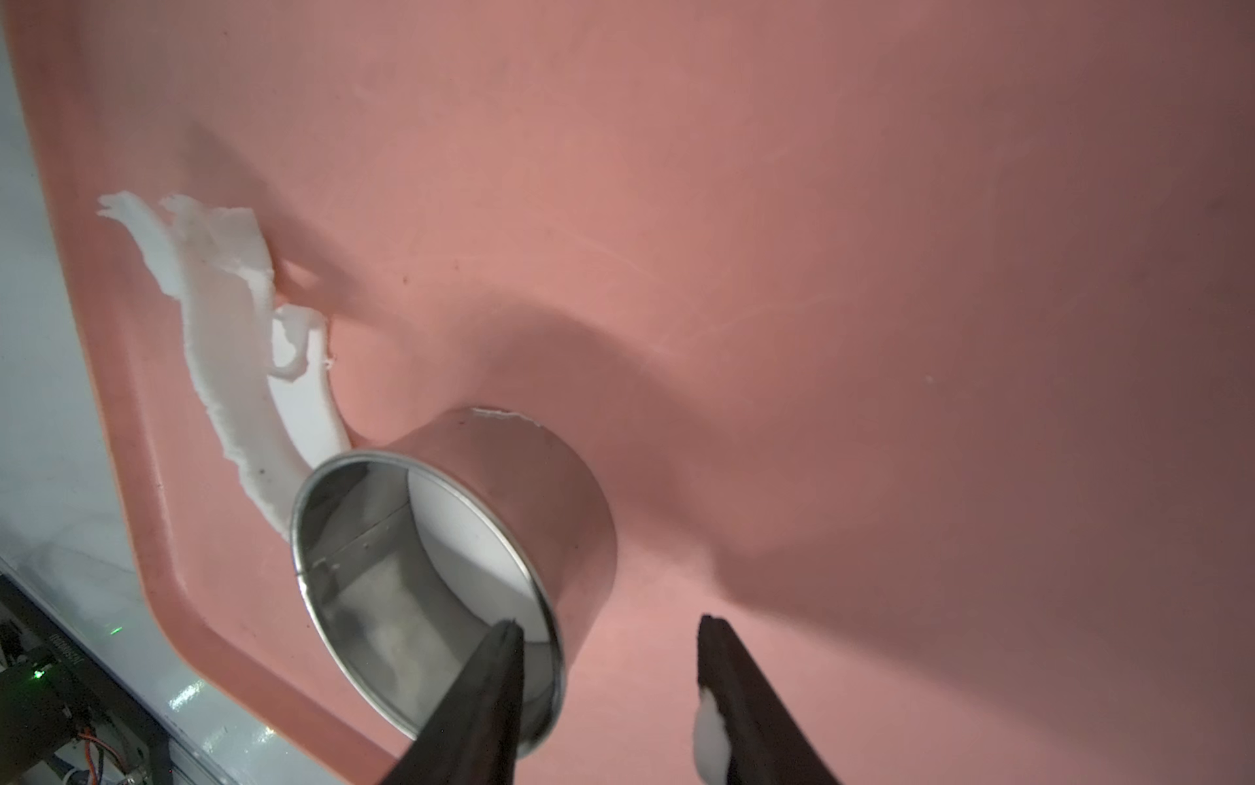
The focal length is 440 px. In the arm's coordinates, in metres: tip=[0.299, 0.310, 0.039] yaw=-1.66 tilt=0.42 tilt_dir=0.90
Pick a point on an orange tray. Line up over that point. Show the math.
Orange tray: pixel (843, 257)
Where the gripper would land: (646, 584)
Error right in the image ≈ 0.037 m
Error up in the image ≈ 0.076 m
Image right, in the arm's axes = (cos(yaw), sin(yaw)) = (cos(-1.66), sin(-1.66)) = (-0.089, -0.996)
Image up, in the arm's axes = (-sin(yaw), cos(yaw)) = (0.996, -0.089)
Move = error right × image right + error up × image up = 0.037 × (-0.089, -0.996) + 0.076 × (0.996, -0.089) = (0.072, -0.044) m
Goal = tip + move = (0.299, 0.310) + (0.072, -0.044) = (0.371, 0.266) m
Distance to move = √(0.072² + (-0.044)²) = 0.084 m
Already lined up (within 0.02 m)? 0.084 ≥ 0.02, so no
